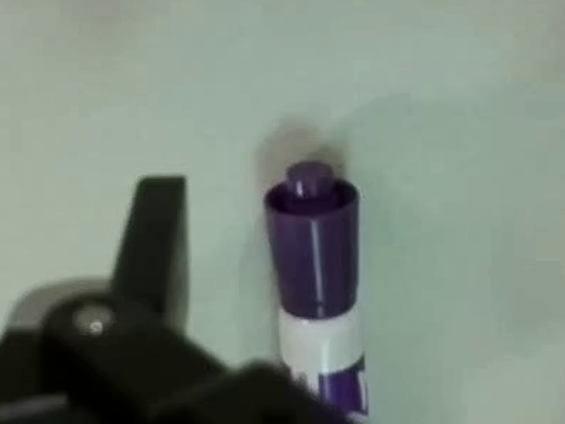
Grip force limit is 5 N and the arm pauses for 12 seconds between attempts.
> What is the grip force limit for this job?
5 N
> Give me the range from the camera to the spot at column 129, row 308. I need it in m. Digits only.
0.119
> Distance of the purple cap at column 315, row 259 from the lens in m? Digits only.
0.201
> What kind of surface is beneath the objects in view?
a plain pale surface
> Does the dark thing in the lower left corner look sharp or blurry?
blurry
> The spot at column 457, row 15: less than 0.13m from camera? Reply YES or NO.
NO.
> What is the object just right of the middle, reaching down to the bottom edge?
a purple and white marker
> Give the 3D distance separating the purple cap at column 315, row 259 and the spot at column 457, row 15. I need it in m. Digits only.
0.055
